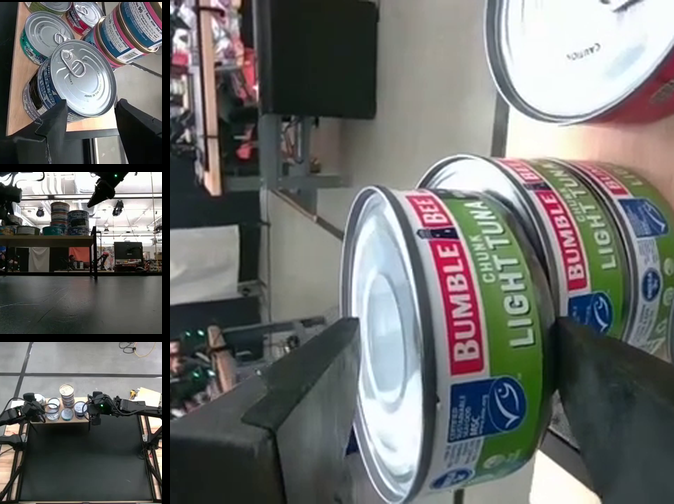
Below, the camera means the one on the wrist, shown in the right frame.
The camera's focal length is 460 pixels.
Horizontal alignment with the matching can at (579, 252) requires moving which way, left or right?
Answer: Easy: right.
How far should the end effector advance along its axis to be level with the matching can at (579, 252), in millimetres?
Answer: 19 millimetres forward.
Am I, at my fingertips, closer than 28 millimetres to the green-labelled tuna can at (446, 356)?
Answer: yes
